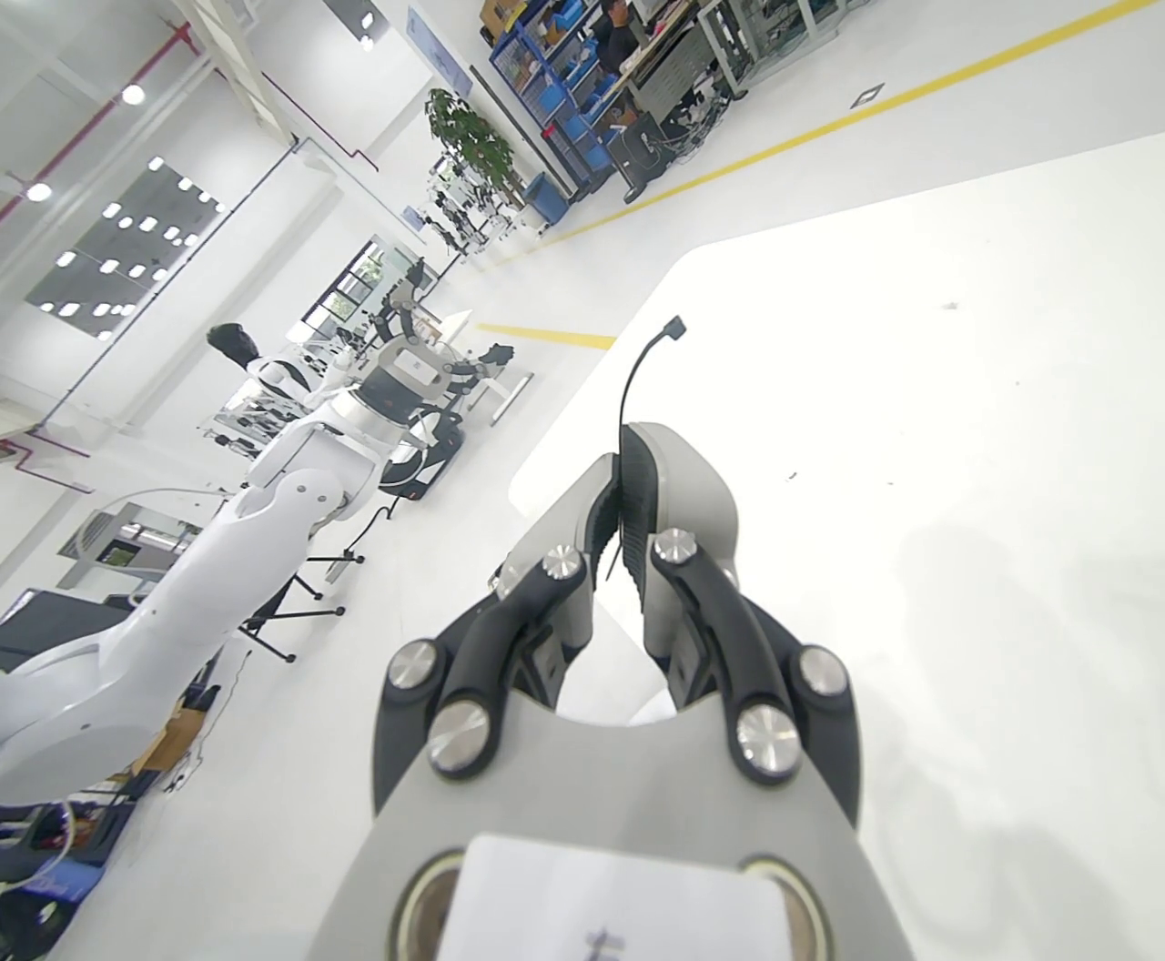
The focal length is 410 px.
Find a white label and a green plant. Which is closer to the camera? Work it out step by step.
White label: pixel (528, 899), depth ≈ 4.4 cm
Green plant: pixel (455, 121), depth ≈ 445.5 cm
Comparison: 4.4 < 445.5
Closer: white label
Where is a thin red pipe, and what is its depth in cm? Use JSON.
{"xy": [179, 31], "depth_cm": 446.2}
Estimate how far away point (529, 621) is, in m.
0.076
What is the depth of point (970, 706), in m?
0.224
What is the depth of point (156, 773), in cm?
319.3
